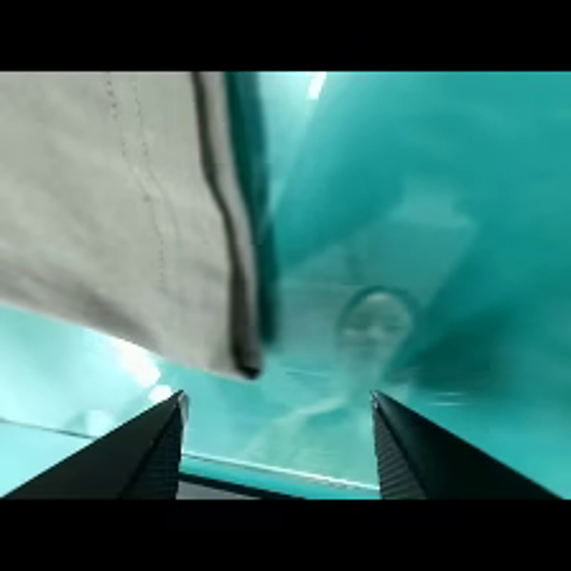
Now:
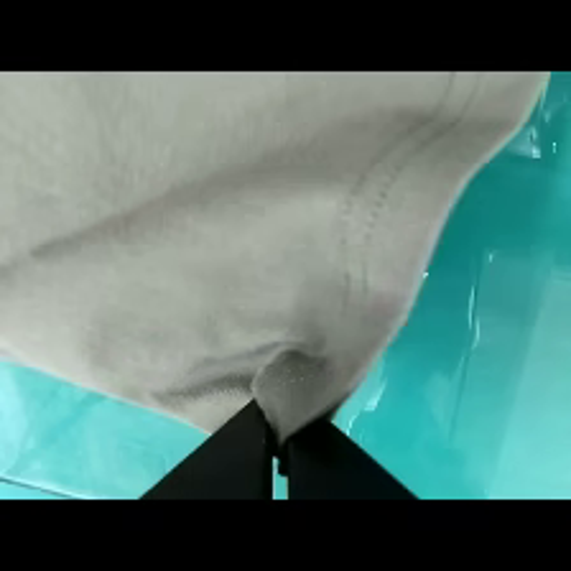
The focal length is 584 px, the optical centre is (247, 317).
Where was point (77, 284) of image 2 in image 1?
out of view
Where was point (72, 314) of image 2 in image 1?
out of view
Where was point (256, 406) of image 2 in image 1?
on the gripper
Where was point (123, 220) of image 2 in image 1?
out of view
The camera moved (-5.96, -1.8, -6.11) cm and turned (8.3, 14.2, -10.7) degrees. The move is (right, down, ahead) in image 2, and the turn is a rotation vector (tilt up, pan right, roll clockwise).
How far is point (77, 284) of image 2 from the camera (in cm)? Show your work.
Same point in image 1: out of view, so can't triangulate
Estimated depth: about 21.1 cm
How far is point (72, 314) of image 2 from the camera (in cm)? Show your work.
Same point in image 1: out of view, so can't triangulate
Estimated depth: about 21.7 cm
